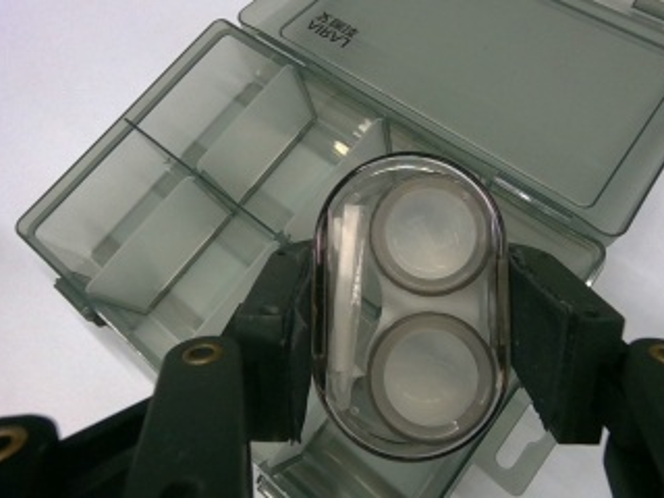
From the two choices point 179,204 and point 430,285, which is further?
point 179,204

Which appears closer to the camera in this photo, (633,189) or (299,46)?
(633,189)

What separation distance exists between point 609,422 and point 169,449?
0.199ft

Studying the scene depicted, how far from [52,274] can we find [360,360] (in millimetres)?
209

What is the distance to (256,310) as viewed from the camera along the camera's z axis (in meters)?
0.070

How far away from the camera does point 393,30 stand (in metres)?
0.233

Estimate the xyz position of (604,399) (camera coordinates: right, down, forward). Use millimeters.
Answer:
(42, 23, 65)

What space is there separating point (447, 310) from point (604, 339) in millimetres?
28

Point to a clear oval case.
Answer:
(407, 301)

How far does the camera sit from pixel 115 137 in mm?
205

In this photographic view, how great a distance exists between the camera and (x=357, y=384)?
0.082 m

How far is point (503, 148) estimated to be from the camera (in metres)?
0.198

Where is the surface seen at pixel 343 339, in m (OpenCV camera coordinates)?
(0.002, 0.017, 0.084)

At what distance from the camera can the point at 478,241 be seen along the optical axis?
0.083 m

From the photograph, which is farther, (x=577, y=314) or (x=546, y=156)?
(x=546, y=156)

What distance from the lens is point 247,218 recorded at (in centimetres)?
22.3

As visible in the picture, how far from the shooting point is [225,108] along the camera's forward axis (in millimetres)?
237

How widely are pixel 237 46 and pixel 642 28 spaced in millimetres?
197
